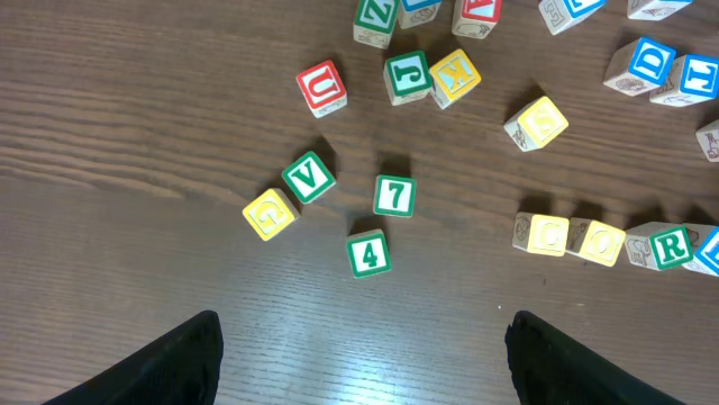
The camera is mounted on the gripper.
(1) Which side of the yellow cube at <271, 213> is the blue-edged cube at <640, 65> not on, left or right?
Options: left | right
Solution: left
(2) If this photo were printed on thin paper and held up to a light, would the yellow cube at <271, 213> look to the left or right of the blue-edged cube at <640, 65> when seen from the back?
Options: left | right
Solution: right
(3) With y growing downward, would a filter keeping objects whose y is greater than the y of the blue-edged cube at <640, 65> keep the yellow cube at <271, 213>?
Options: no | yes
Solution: yes
